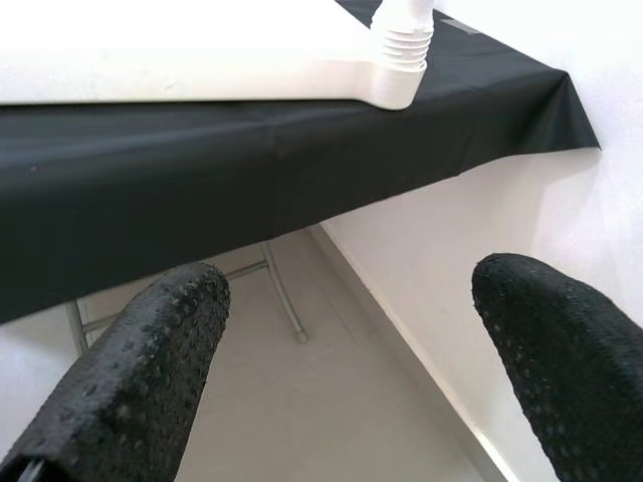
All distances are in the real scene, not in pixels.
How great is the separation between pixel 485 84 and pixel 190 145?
31.2 cm

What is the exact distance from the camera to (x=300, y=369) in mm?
914

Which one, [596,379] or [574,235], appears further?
[574,235]

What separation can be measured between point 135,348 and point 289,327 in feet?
3.071

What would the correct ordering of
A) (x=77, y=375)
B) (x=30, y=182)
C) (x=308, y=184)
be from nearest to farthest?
(x=77, y=375)
(x=30, y=182)
(x=308, y=184)

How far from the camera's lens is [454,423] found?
2.754ft

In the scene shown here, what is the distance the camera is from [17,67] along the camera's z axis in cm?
22.2

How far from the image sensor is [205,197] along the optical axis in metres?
0.263

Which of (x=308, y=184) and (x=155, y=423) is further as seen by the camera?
(x=308, y=184)

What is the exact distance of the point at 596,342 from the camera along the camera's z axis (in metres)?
0.064

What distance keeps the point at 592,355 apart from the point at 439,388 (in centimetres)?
85.4

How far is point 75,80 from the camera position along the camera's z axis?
23.2 cm

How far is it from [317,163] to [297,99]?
53 mm

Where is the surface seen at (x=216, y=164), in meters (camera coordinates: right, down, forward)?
(-0.068, -0.047, 0.255)

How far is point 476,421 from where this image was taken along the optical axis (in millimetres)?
795

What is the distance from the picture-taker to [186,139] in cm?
25.5

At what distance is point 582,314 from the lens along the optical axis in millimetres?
69

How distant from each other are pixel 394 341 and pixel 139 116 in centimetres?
76.9

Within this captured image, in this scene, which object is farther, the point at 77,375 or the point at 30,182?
the point at 30,182

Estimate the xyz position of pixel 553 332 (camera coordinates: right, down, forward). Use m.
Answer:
(0.040, 0.016, 0.072)

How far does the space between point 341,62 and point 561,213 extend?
1.258ft

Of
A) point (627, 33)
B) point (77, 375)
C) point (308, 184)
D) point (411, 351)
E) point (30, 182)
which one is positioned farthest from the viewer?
point (411, 351)

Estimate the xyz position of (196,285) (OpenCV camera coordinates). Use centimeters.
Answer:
(-2.6, 0.9, 8.3)
